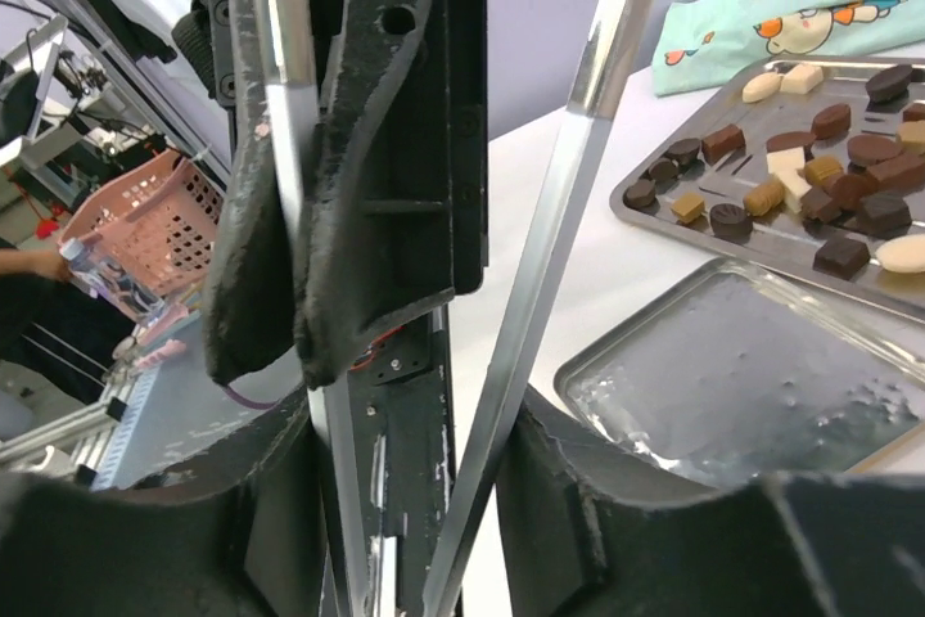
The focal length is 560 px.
**Tell me the along-axis distance from the gripper's tips to the tray seen at x=734, y=350. (in cm) Digits only.**
15.2

**How far laterally do the gripper fingers have to travel to be aligned with the tray seen at x=734, y=350, in cm?**
23.2 right

